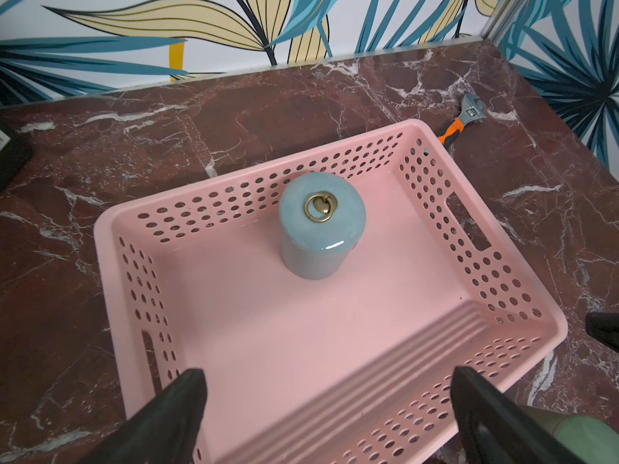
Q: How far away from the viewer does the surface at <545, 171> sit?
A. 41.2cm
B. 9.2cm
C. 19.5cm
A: A.
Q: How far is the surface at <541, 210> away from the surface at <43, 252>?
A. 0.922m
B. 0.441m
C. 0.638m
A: C.
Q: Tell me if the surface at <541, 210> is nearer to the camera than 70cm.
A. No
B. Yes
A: B.
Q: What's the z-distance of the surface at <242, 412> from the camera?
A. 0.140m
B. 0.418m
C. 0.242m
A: C.
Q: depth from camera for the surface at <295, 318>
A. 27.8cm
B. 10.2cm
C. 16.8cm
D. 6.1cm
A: A.
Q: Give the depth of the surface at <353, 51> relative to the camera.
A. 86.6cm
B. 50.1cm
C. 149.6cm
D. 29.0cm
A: B.
